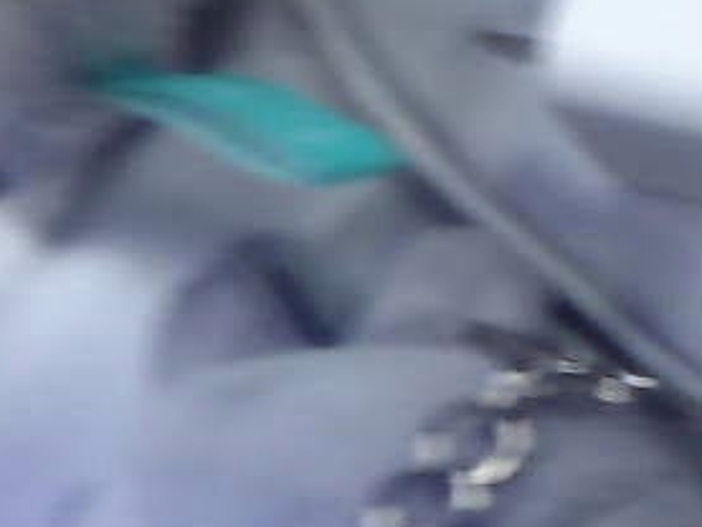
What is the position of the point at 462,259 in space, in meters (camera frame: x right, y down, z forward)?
(0.013, 0.000, 0.134)

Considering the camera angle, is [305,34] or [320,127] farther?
[305,34]

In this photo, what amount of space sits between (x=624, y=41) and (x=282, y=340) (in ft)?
0.211

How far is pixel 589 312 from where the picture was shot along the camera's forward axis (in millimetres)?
127

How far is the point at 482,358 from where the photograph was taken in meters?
0.092

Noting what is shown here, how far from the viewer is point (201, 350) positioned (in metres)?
0.142

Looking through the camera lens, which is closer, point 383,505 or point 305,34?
point 383,505

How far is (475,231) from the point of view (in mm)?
134

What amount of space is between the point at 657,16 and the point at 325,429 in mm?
41

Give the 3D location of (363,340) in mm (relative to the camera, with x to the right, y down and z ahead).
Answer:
(2, 9, 137)

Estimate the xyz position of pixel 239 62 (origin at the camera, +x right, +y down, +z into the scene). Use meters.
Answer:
(-0.014, -0.025, 0.148)

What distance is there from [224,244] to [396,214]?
23mm

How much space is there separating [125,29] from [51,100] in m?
0.011

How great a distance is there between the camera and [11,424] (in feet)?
0.500

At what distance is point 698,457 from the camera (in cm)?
12.1

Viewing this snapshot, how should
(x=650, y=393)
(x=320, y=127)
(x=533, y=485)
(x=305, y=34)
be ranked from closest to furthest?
(x=533, y=485) < (x=320, y=127) < (x=650, y=393) < (x=305, y=34)

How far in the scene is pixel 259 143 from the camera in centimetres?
10.1

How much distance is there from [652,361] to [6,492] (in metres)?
0.082

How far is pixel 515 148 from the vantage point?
134 millimetres

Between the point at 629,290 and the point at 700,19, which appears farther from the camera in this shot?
the point at 629,290

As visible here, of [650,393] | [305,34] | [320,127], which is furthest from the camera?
[305,34]

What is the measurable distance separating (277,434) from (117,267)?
0.221 ft

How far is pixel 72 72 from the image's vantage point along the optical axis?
11.4cm
